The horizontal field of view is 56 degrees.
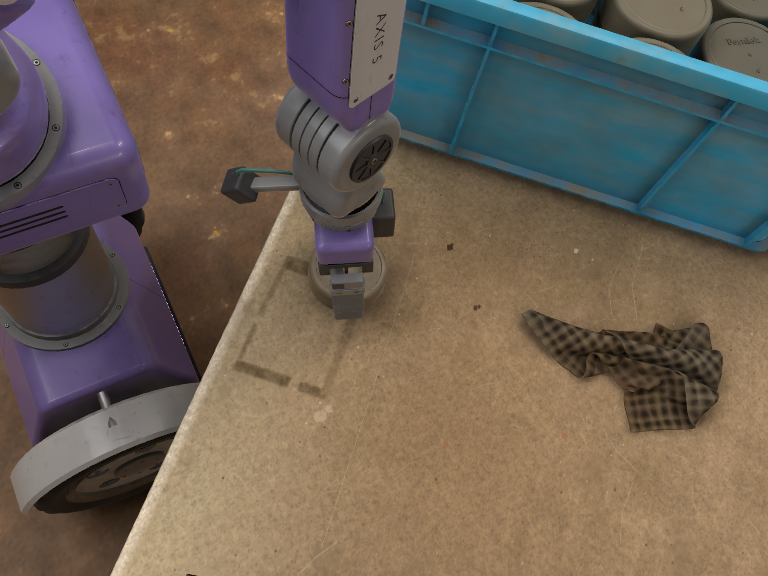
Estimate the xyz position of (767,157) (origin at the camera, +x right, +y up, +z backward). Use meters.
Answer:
(0.382, 0.130, -0.717)

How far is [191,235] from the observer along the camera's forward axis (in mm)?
1590

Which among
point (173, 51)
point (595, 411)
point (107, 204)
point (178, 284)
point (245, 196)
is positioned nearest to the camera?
point (245, 196)

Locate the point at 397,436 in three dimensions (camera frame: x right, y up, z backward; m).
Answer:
(0.013, -0.145, -0.702)

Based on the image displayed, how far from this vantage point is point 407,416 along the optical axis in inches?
28.02

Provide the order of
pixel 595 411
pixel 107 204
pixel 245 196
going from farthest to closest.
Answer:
pixel 595 411 > pixel 107 204 > pixel 245 196

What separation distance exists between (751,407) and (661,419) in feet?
0.350

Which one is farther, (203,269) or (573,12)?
(203,269)

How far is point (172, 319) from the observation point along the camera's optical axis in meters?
1.276

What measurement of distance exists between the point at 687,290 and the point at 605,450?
0.727ft

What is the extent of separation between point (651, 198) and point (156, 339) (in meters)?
0.766

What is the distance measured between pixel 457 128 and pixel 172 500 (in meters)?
0.480

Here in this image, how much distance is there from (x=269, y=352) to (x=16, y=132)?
1.012ft

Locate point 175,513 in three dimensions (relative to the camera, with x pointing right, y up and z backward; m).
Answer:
(-0.187, -0.202, -0.646)

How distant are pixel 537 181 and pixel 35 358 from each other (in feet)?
2.509

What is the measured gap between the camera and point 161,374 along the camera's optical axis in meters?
1.125

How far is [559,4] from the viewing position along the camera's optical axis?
79.6cm

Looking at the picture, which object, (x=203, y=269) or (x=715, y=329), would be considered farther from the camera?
(x=203, y=269)

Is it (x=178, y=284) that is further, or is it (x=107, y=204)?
(x=178, y=284)

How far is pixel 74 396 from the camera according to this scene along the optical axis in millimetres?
1052

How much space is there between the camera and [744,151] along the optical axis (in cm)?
71.9

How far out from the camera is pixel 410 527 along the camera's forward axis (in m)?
0.668

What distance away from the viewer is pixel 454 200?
32.48 inches
